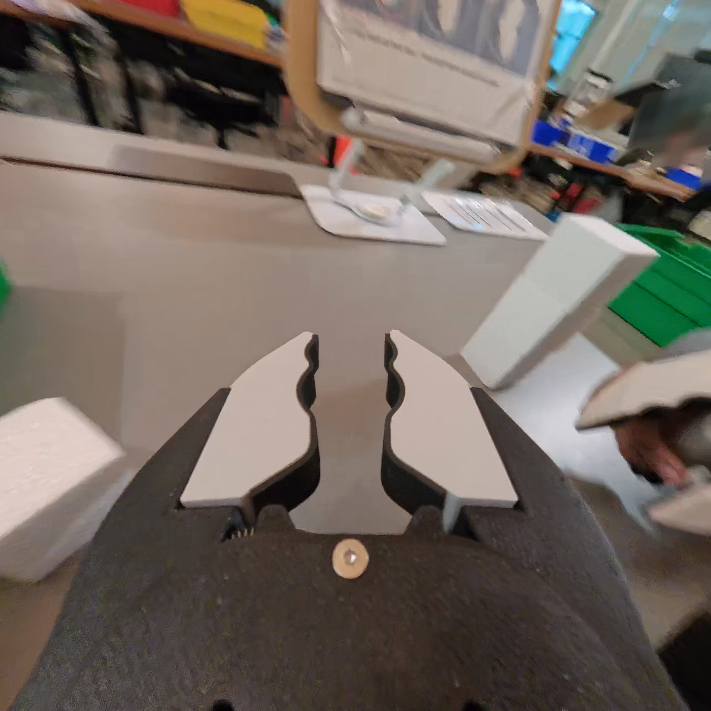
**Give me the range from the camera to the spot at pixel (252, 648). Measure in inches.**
Somewhere near 1.6 inches.

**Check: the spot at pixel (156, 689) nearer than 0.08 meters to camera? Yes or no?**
Yes

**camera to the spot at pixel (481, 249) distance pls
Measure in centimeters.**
Looks like 53.7 centimeters.

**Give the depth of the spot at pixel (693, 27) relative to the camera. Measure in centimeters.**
I'd say 440.0 centimeters.

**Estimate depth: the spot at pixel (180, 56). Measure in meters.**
The spot at pixel (180, 56) sits about 1.297 meters away.

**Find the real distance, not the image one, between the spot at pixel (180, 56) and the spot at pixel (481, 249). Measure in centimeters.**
roughly 166.6 centimeters

